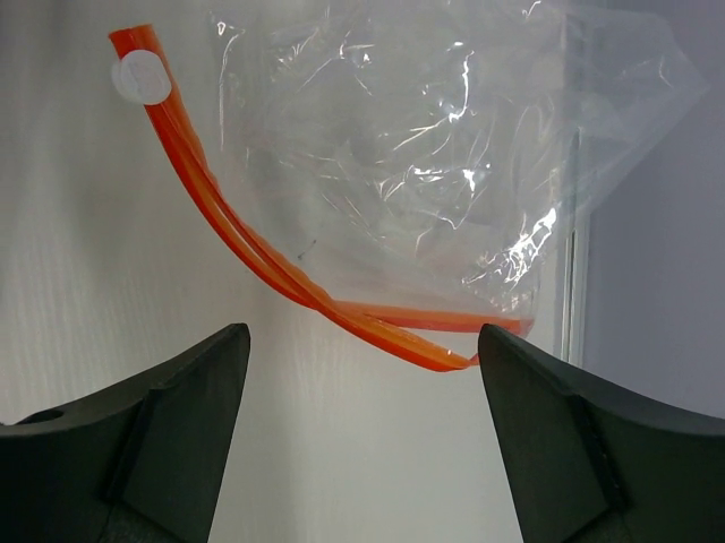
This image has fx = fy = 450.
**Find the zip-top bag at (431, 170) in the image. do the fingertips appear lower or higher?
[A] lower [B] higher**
[A]

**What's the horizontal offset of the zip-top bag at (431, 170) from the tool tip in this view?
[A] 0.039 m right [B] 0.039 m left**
[A]

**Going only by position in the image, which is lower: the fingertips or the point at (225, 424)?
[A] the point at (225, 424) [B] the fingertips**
[A]

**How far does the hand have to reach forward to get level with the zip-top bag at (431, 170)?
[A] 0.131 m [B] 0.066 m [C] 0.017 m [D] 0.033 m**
[A]

